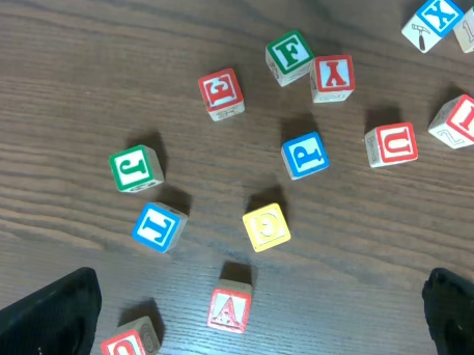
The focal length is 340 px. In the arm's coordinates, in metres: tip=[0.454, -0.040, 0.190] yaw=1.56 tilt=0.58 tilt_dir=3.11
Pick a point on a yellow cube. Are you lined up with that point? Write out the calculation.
Yellow cube: pixel (263, 220)
Where the gripper would land: (253, 238)
Gap right in the picture ≈ 0.008 m
Gap up in the picture ≈ 0.013 m
Picture right, in the arm's axes = (cos(yaw), sin(yaw)) = (cos(1.56), sin(1.56)) = (0.011, 1.000)
Picture up, in the arm's axes = (-sin(yaw), cos(yaw)) = (-1.000, 0.011)
Move = gap right × picture right + gap up × picture up = 0.008 × (0.011, 1.000) + 0.013 × (-1.000, 0.011) = (-0.013, 0.008) m
New position = tip + move = (0.454, -0.040) + (-0.013, 0.008) = (0.441, -0.032) m
Distance to move = √((-0.013)² + 0.008²) = 0.015 m
Lined up (within 0.02 m)? 0.015 < 0.02, so yes
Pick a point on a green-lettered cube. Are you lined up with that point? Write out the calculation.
Green-lettered cube: pixel (135, 162)
Where the gripper would land: (253, 238)
Gap right in the picture ≈ -0.095 m
Gap up in the picture ≈ 0.058 m
Picture right, in the arm's axes = (cos(yaw), sin(yaw)) = (cos(1.56), sin(1.56)) = (0.011, 1.000)
Picture up, in the arm's axes = (-sin(yaw), cos(yaw)) = (-1.000, 0.011)
Move = gap right × picture right + gap up × picture up = -0.095 × (0.011, 1.000) + 0.058 × (-1.000, 0.011) = (-0.059, -0.094) m
New position = tip + move = (0.454, -0.040) + (-0.059, -0.094) = (0.395, -0.134) m
Distance to move = √((-0.059)² + (-0.094)²) = 0.111 m
Lined up (within 0.02 m)? 0.111 ≥ 0.02, so no
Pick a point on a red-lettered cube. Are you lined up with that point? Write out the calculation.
Red-lettered cube: pixel (218, 84)
Where the gripper would land: (253, 238)
Gap right in the picture ≈ -0.030 m
Gap up in the picture ≈ 0.122 m
Picture right, in the arm's axes = (cos(yaw), sin(yaw)) = (cos(1.56), sin(1.56)) = (0.011, 1.000)
Picture up, in the arm's axes = (-sin(yaw), cos(yaw)) = (-1.000, 0.011)
Move = gap right × picture right + gap up × picture up = -0.030 × (0.011, 1.000) + 0.122 × (-1.000, 0.011) = (-0.122, -0.029) m
New position = tip + move = (0.454, -0.040) + (-0.122, -0.029) = (0.332, -0.069) m
Distance to move = √((-0.122)² + (-0.029)²) = 0.125 m
Lined up (within 0.02 m)? 0.125 ≥ 0.02, so no
